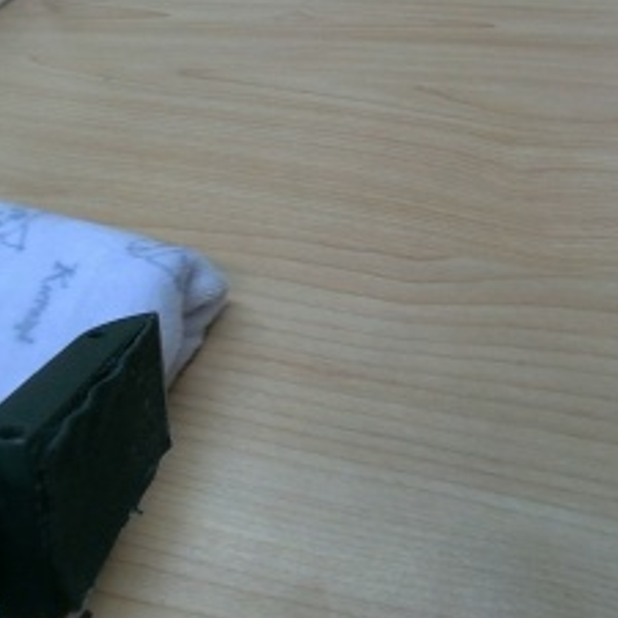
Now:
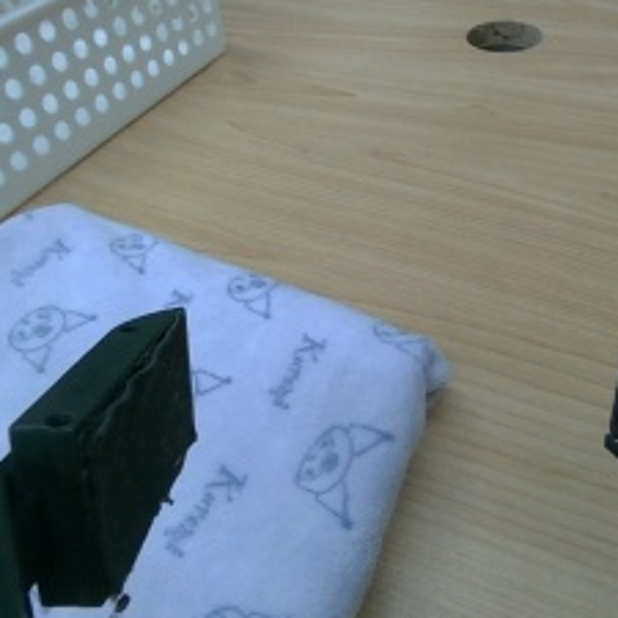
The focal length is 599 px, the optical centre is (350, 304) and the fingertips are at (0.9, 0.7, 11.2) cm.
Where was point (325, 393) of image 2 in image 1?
[70, 319]
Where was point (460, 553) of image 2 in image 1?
[231, 470]
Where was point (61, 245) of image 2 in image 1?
out of view
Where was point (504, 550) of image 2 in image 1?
[278, 461]
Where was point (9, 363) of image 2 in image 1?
out of view
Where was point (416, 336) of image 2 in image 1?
[173, 247]
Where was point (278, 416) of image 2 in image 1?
[21, 351]
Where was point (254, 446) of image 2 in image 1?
out of view
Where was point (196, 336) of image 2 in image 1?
out of view
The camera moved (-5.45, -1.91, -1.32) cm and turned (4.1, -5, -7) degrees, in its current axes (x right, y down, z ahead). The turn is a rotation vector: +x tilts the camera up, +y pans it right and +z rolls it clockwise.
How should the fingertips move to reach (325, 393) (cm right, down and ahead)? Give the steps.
In image 1: (70, 319)
Lens distortion: small
Without the rotation = (70, 319) rotated by (-4.1, 5, 7) degrees = (128, 331)
Parallax in x = 128 - 325 = -197 px
Pixels from centre = 128 - 350 = -222 px
Depth = (focal length * move right - pixels from centre * move ahead) / parallax = (599 * (-5.45) - (-222) * (-1.32)) / (-197) = (-3264.55 - 293.04) / (-197) = -3557.59 / (-197) = 18.1 cm
Right of the camera = (x - centre x) * depth / focal length = (325 - 350) * 18.1 / 599 = -0.8 cm
Down from the camera = (y - centre y) * depth / focal length = (393 - 304) * 18.1 / 599 = 2.7 cm
From the fingertips = (right, down, depth) - fingertips = (-0.8, 2.7, 18.1) - (0.9, 0.7, 11.2) = (-1.7, 2.0, 6.9) cm
Would the fingertips close on that exact spot? no
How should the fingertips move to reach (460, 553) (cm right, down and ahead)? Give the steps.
In image 1: (231, 470)
Lens distortion: small
Without the rotation = (231, 470) rotated by (-4.1, 5, 7) degrees = (260, 501)
Parallax in x = 260 - 460 = -200 px
Pixels from centre = 260 - 350 = -90 px
Depth = (focal length * move right - pixels from centre * move ahead) / parallax = (599 * (-5.45) - (-90) * (-1.32)) / (-200) = (-3264.55 - 118.8) / (-200) = -3383.35 / (-200) = 16.9 cm
Right of the camera = (x - centre x) * depth / focal length = (460 - 350) * 16.9 / 599 = 3.1 cm
Down from the camera = (y - centre y) * depth / focal length = (553 - 304) * 16.9 / 599 = 7.0 cm
From the fingertips = (right, down, depth) - fingertips = (3.1, 7.0, 16.9) - (0.9, 0.7, 11.2) = (2.2, 6.3, 5.7) cm
Would the fingertips close on that exact spot? no
